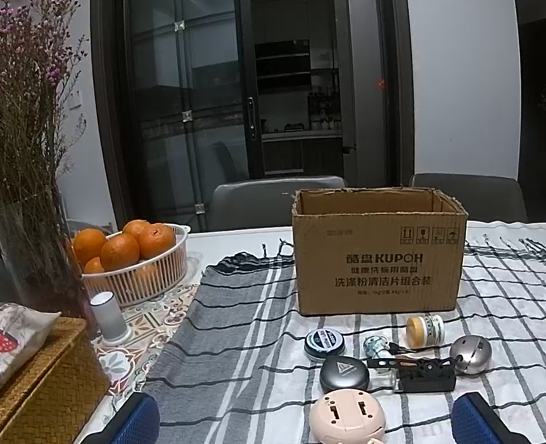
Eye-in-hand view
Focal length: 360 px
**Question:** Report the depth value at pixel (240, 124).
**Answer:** 1730 mm

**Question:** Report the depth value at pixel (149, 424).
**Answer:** 92 mm

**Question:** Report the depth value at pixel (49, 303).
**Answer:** 444 mm

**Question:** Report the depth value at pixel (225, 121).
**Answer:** 1732 mm

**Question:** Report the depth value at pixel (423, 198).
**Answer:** 545 mm

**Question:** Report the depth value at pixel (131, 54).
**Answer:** 1655 mm

